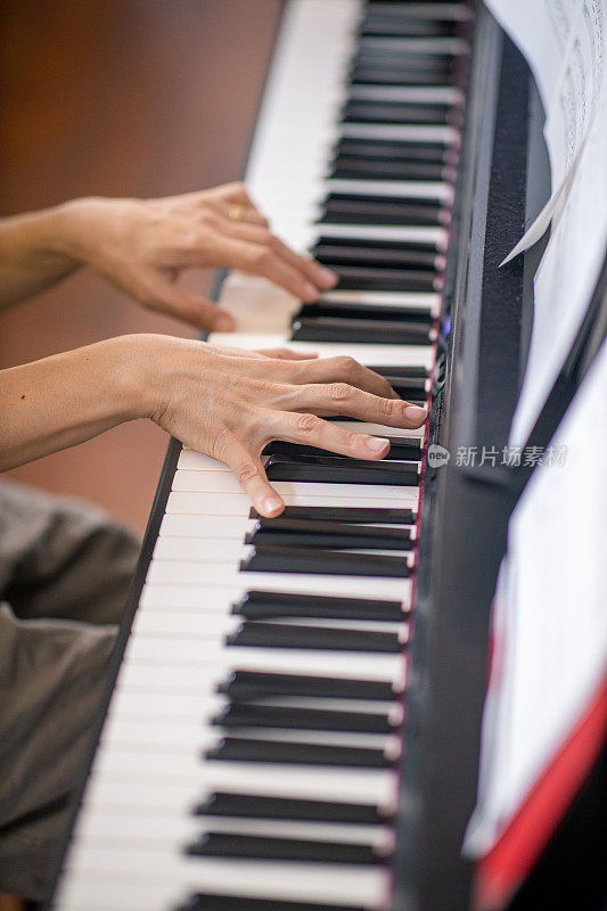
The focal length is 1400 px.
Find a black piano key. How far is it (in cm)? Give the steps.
Pixel: (280, 850)
Endpoints: (191, 845), (385, 859)
Size in pixels = sqrt((385 - 191)^2 + (859 - 845)^2) = 195 px
Physical size: about 8.9 cm
Distance = focal length * physical size / size in pixels = 1400 * 8.9 / 195 = 63.9 cm
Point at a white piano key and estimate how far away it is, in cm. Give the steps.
Pixel: (220, 825)
Endpoints: (76, 829), (393, 836)
Size in pixels = sqrt((393 - 76)^2 + (836 - 829)^2) = 317 px
Physical size: about 14.7 cm
Distance = focal length * physical size / size in pixels = 1400 * 14.7 / 317 = 64.9 cm
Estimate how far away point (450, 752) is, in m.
0.64
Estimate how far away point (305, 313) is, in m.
0.90
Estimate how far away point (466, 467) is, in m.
0.71
